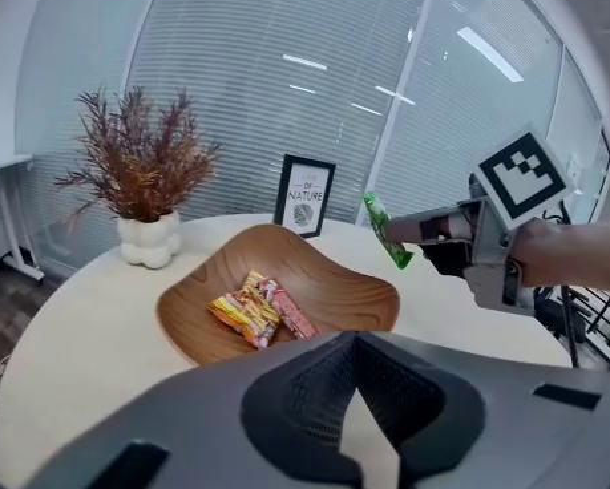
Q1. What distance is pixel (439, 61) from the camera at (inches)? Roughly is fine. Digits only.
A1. 20

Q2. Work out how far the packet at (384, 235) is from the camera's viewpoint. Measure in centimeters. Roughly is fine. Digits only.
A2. 20

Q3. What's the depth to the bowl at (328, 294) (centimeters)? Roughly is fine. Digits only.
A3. 29

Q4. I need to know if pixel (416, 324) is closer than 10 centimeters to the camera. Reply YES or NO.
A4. NO

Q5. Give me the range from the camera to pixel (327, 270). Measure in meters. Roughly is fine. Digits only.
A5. 0.31

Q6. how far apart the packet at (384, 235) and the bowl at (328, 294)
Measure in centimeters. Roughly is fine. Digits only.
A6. 13

